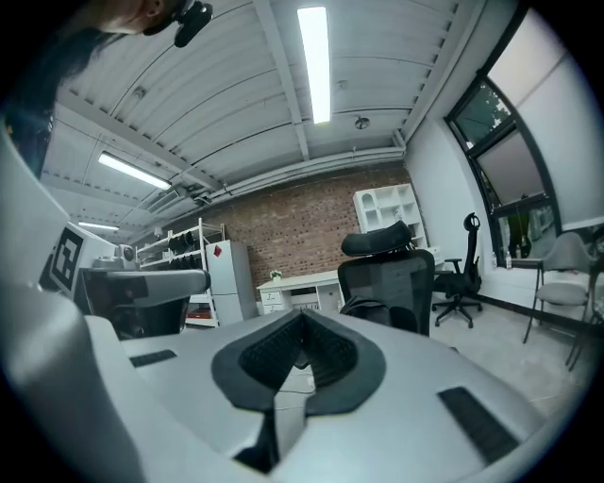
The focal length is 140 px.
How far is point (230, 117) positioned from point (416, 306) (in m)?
2.417

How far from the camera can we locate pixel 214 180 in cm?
245.1

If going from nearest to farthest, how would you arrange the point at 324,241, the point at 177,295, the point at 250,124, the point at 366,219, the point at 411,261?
the point at 177,295 → the point at 411,261 → the point at 250,124 → the point at 366,219 → the point at 324,241

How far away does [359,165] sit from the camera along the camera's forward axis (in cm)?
236.4

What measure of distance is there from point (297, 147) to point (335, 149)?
0.720 metres

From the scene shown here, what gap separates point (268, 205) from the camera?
2.592 metres

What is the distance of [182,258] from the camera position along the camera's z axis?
6.835 feet

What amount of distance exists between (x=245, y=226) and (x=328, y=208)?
1594mm

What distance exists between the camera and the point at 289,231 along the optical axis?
8.168 feet

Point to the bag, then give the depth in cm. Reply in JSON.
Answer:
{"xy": [367, 306], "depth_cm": 58.8}

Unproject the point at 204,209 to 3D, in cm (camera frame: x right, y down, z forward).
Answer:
(-223.1, -66.9, 284.8)

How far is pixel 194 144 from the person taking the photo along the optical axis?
1514mm

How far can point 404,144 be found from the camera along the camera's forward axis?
1.826 metres

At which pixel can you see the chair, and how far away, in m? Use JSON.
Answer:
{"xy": [389, 274], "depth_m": 0.668}

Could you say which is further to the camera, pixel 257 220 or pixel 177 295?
pixel 257 220

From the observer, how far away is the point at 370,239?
71.2 centimetres

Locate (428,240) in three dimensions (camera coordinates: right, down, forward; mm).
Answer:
(2231, 17, 2017)

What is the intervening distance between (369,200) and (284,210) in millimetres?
1456
